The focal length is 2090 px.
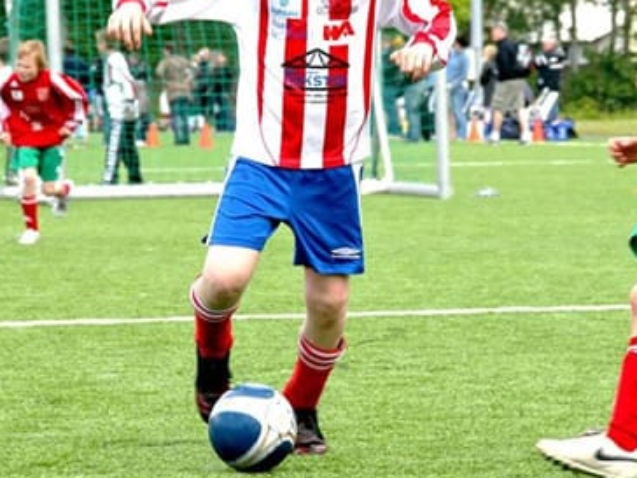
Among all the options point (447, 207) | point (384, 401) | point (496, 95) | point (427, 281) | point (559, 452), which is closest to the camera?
point (559, 452)

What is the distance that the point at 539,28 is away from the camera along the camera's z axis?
216 feet

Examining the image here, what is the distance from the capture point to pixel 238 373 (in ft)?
28.5

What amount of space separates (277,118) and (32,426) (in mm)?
1483

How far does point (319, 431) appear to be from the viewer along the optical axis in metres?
7.05

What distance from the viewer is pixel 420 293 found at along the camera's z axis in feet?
38.8

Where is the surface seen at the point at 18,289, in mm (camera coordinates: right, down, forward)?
(-1755, 297, 12270)

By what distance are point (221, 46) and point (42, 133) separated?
9.63m

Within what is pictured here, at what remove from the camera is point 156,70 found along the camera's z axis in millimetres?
28096

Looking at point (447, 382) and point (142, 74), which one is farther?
point (142, 74)

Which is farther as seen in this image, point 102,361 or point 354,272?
point 102,361

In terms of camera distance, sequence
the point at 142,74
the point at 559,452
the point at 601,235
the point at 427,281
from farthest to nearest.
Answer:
the point at 142,74
the point at 601,235
the point at 427,281
the point at 559,452

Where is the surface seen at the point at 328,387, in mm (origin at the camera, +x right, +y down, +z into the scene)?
(38, 584, 8210)

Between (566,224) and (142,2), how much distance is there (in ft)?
35.1

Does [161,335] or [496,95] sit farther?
[496,95]

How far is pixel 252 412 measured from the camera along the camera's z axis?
6523 mm

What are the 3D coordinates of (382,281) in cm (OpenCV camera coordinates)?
(39, 25, 1260)

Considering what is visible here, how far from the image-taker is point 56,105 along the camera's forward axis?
1648cm

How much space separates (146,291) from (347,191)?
17.8 ft

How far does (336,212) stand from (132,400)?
161 centimetres

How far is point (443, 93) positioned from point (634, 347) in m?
15.5

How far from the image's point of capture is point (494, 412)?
7580 mm

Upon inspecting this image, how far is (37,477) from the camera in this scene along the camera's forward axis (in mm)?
6413
